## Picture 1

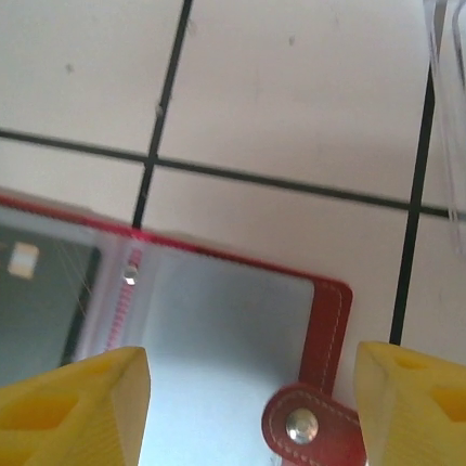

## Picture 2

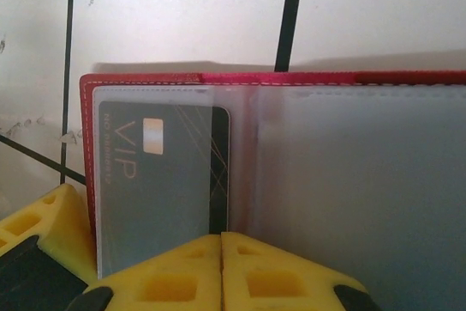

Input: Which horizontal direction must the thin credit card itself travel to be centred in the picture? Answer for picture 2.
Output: right
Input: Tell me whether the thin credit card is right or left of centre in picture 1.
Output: left
